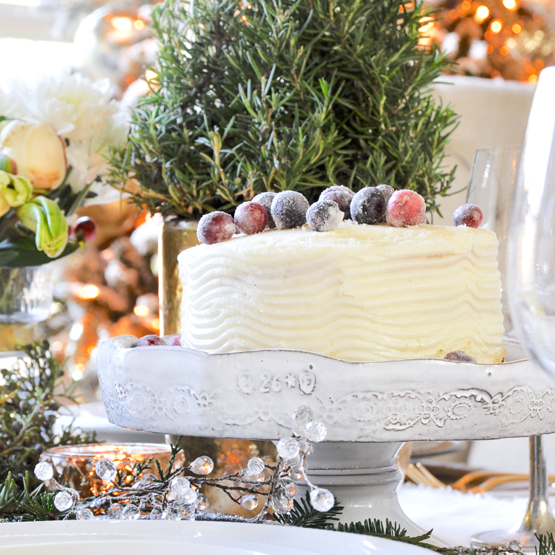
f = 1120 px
Prompt: Is the gold planter pot at [169, 270] out past 180 centimetres from the camera?
Response: No.

Prompt: Tell me the distance from the viewpoint to the cake stand pedestal base at [361, 480]. Give it in cm.
Response: 63.3

Prompt: Depth to the mercury glass votive holder at [90, 453], please. Give it in cm.
Response: 66.1

